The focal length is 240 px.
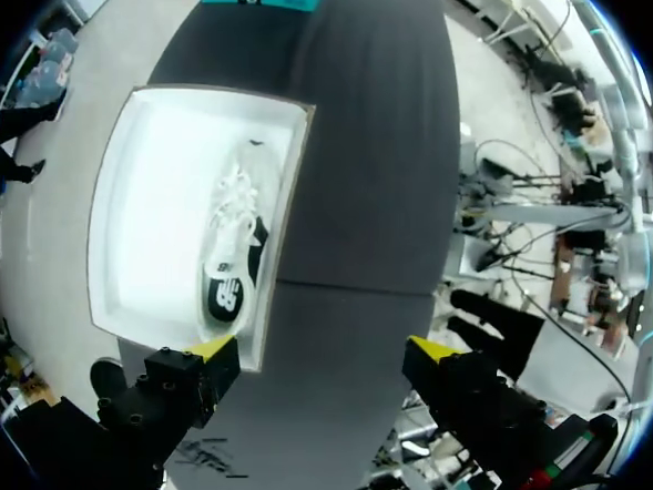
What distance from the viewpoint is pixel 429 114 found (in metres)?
0.44

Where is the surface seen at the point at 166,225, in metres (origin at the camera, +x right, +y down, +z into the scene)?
(-0.263, -0.034, 0.321)

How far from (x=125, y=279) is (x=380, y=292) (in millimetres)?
486

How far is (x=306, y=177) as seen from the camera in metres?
0.38

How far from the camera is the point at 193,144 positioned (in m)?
0.32

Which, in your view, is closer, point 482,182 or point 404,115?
point 404,115

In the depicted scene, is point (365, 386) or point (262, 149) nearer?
point (262, 149)

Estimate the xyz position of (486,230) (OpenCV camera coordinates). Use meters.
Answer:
(0.927, -0.095, 1.132)

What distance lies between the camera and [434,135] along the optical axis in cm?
44.3

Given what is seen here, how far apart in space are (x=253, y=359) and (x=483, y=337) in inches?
52.19

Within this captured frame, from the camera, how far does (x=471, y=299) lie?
1.19m

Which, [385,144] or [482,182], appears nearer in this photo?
[385,144]

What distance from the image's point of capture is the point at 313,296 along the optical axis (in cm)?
40.3

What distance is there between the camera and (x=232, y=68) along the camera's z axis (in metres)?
0.32

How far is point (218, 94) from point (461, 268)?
3.942 ft

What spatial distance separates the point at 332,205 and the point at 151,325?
0.37 meters

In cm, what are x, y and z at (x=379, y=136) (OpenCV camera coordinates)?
(10.2, -20.9, 40.9)

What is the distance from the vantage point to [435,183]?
0.45m

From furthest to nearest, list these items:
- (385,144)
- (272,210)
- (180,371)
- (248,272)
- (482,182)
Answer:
(482,182) > (385,144) > (272,210) > (248,272) > (180,371)

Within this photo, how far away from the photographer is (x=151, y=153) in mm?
299

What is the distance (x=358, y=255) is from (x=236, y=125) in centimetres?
31.4

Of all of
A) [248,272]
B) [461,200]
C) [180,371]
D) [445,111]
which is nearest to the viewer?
[180,371]

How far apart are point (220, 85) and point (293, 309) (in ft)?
1.42
